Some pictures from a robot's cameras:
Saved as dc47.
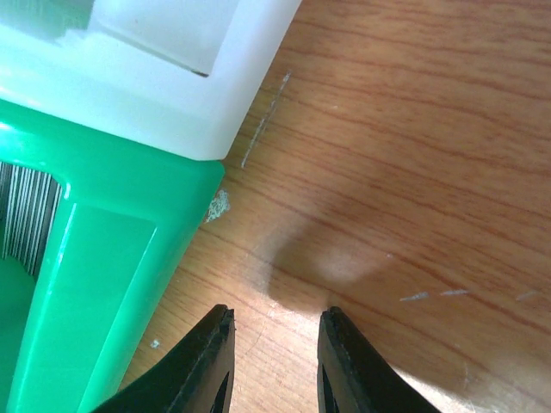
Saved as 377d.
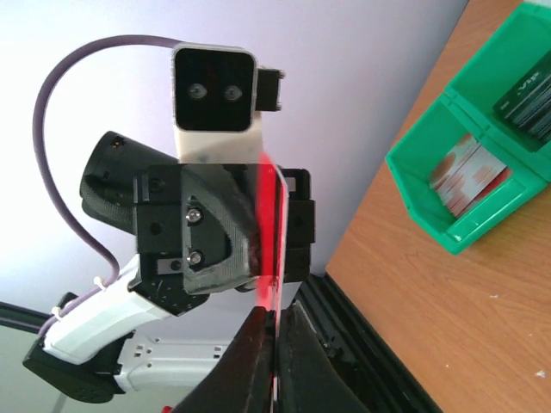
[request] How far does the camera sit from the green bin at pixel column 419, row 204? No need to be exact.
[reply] 424 millimetres
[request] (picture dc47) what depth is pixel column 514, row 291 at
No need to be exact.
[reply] 73 millimetres
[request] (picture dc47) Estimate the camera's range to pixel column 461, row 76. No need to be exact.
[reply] 70 millimetres
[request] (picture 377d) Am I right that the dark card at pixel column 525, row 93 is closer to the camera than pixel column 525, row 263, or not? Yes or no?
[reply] No
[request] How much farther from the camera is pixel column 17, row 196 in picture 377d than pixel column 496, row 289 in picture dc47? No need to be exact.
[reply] 523 millimetres
